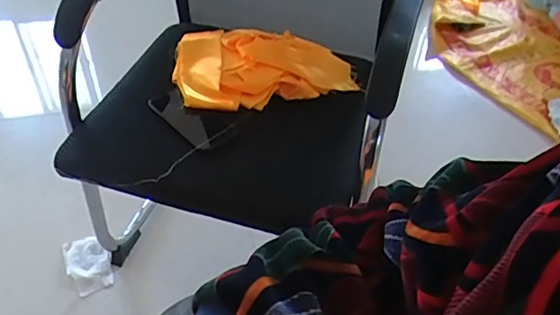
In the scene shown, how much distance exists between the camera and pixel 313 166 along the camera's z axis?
0.824 metres

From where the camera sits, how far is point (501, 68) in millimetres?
1824

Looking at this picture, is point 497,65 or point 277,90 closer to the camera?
point 277,90

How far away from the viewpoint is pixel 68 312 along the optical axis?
3.648ft

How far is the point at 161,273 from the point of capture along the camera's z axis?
1.176 meters

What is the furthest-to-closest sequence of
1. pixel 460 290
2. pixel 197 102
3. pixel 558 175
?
pixel 197 102 > pixel 460 290 > pixel 558 175

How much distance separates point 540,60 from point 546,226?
6.135 feet

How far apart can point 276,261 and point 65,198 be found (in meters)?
1.077

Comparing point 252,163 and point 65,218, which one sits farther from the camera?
point 65,218

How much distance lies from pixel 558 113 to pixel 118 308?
1364 millimetres

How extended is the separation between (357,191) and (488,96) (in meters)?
1.135

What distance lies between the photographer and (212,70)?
3.105 ft

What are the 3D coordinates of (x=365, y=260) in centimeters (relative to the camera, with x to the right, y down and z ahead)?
(5.6, 6.8, 35.3)

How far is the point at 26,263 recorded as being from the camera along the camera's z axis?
116.9 cm

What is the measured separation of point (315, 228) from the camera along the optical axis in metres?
0.372

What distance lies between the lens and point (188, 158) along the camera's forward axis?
831 millimetres

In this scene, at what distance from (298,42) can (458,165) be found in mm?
680

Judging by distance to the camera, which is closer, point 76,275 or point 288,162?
point 288,162

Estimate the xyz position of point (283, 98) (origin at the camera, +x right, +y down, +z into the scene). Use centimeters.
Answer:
(0.6, -10.3, 93.3)

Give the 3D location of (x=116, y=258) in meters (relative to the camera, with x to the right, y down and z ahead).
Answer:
(-0.362, 0.224, 1.181)

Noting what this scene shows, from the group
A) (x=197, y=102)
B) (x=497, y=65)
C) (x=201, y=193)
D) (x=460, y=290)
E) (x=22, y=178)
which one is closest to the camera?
(x=460, y=290)

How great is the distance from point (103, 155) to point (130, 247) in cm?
40.2

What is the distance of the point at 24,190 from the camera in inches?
52.50
